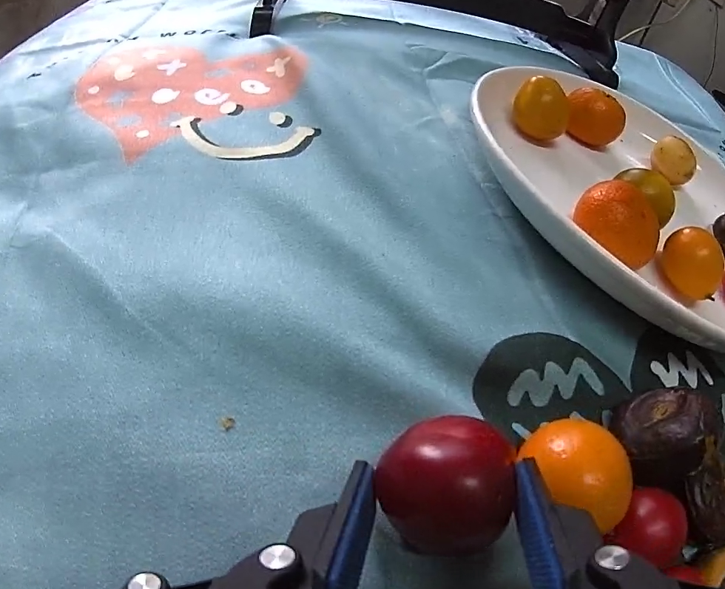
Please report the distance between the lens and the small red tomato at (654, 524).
roughly 10.5 cm
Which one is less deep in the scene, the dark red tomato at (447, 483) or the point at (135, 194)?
the dark red tomato at (447, 483)
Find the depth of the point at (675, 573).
roughly 9.8 cm
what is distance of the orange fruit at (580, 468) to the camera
roughly 11.0 cm
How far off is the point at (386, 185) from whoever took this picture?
roughly 21.7 cm
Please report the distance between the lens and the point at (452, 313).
roughly 17.2 cm
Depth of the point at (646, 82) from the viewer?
roughly 45.8 cm
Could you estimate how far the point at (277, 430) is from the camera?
roughly 13.6 cm
